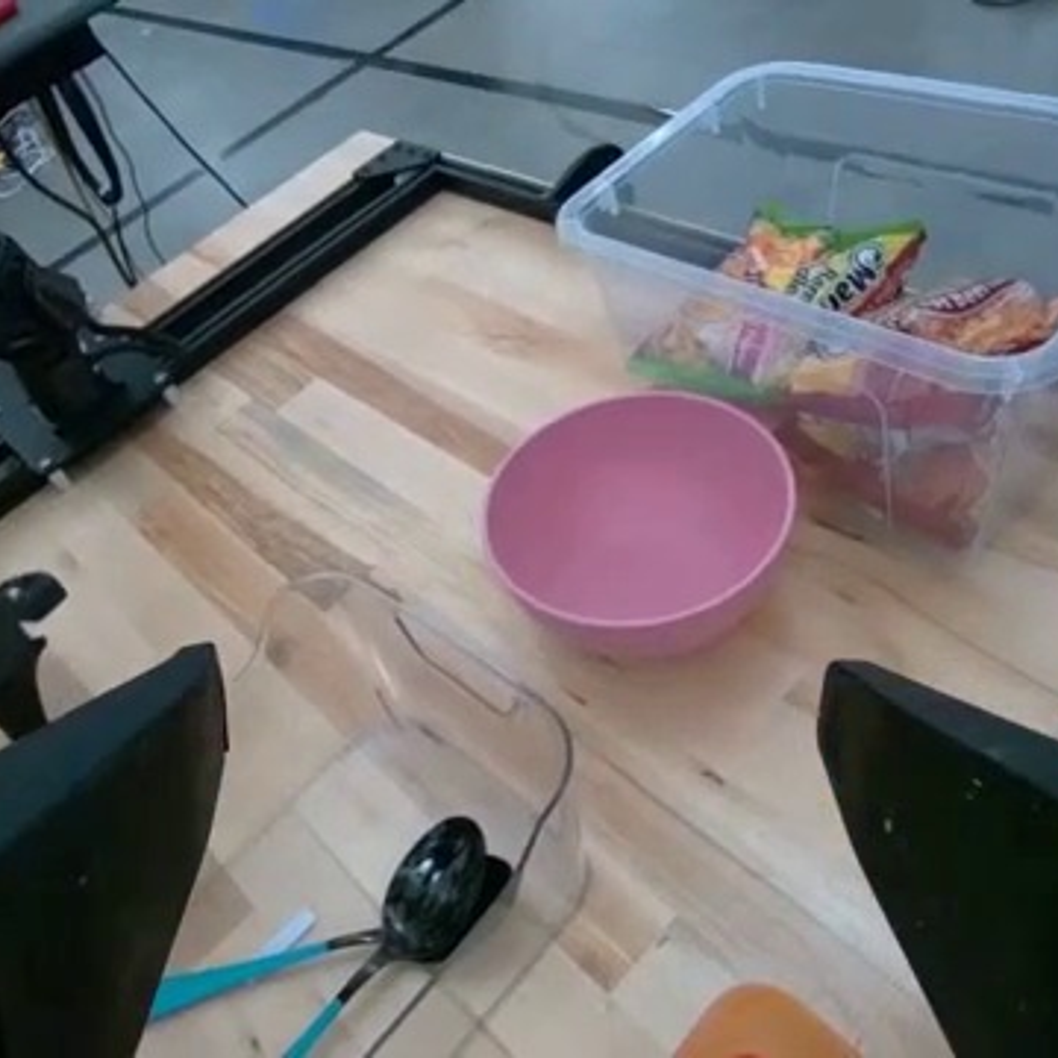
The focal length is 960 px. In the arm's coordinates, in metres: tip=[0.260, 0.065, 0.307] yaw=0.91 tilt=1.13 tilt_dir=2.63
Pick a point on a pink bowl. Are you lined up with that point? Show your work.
Pink bowl: at (642, 515)
Going straight down, the gripper lands: below the picture
Error right in the picture ≈ 0.009 m
Error up in the picture ≈ 0.302 m
Picture right, in the arm's axes = (cos(yaw), sin(yaw)) = (cos(0.91), sin(0.91)) = (0.614, 0.790)
Picture up, in the arm's axes = (-sin(yaw), cos(yaw)) = (-0.790, 0.614)
Move = error right · picture right + error up · picture up = 0.009 · (0.614, 0.790) + 0.302 · (-0.790, 0.614) = (-0.233, 0.193) m
Target = tip + move = (0.260, 0.065) + (-0.233, 0.193) = (0.027, 0.258) m
Length of the move = √((-0.233)² + 0.193²) = 0.303 m
Lined up (within 0.02 m)? 0.303 ≥ 0.02, so no
